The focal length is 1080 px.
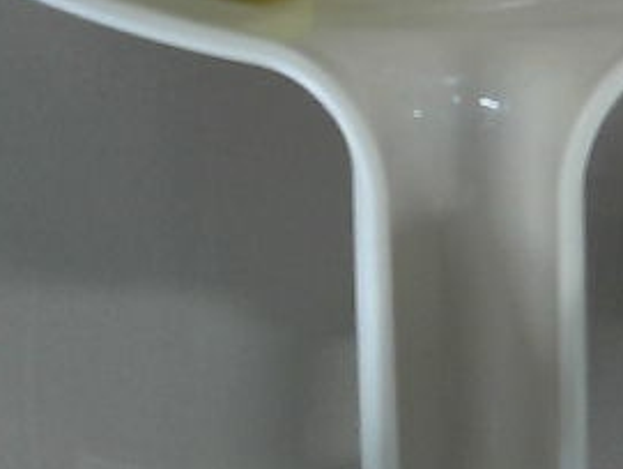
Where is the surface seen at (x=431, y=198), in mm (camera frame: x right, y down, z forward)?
(16, -5, 145)

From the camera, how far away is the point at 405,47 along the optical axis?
148mm

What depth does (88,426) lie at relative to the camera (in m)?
0.231

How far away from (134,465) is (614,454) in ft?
0.339

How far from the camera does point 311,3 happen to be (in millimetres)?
174

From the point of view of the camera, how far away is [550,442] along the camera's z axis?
0.139m

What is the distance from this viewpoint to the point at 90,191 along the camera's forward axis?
0.218 m

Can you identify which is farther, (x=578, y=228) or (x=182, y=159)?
(x=182, y=159)

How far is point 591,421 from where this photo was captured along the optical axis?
0.225 meters

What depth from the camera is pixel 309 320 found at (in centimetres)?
22.3

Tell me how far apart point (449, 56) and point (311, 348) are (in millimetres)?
92

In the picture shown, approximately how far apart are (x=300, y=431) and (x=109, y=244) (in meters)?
0.056

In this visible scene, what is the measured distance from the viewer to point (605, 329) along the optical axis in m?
0.220

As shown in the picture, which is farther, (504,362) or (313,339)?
(313,339)

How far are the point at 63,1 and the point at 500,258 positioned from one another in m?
0.066

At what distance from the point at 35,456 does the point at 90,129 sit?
72 mm

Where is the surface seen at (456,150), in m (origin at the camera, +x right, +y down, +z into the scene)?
(0.020, -0.011, 0.146)

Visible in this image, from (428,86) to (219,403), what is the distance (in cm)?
10.5

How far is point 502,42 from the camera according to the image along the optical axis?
0.483 ft

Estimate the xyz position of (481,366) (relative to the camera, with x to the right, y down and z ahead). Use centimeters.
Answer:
(2.3, 1.8, 14.4)

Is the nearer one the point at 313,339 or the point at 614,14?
the point at 614,14
